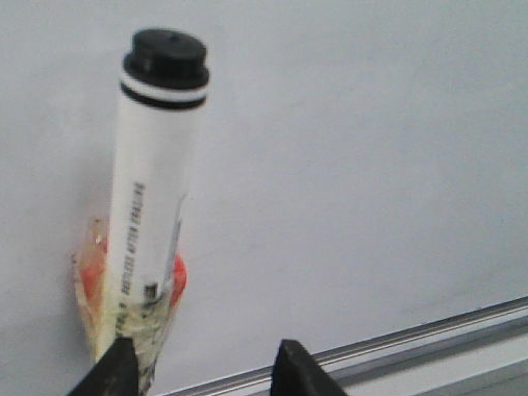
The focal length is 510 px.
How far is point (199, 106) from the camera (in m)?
0.10
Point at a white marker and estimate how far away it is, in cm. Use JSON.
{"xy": [166, 73], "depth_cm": 8.8}
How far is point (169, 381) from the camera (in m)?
0.19
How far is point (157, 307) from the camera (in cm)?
12.2
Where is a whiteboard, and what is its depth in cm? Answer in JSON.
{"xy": [362, 205], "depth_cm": 15.7}
